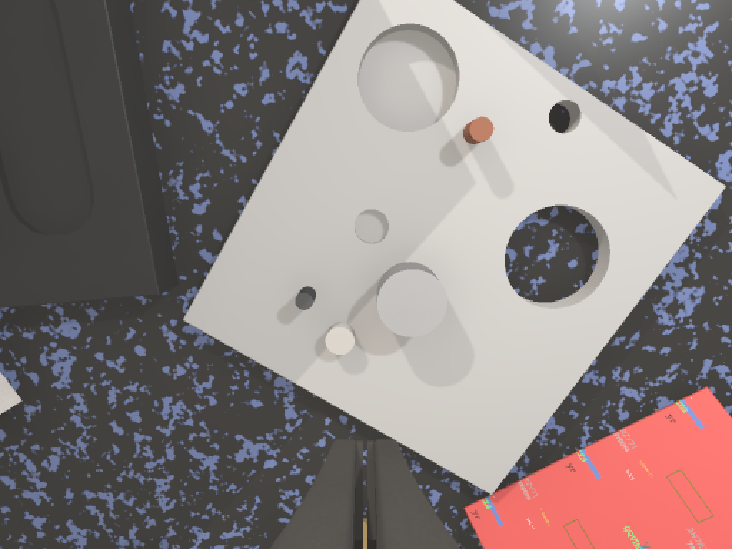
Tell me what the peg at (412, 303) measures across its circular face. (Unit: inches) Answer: approx. 1.2 inches
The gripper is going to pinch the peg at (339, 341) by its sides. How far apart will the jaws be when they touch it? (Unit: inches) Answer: approx. 0.5 inches
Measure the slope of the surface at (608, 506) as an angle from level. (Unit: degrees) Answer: approx. 35 deg
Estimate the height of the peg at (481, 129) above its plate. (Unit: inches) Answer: approx. 0.6 inches
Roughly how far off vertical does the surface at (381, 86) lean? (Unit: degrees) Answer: approx. 90 deg
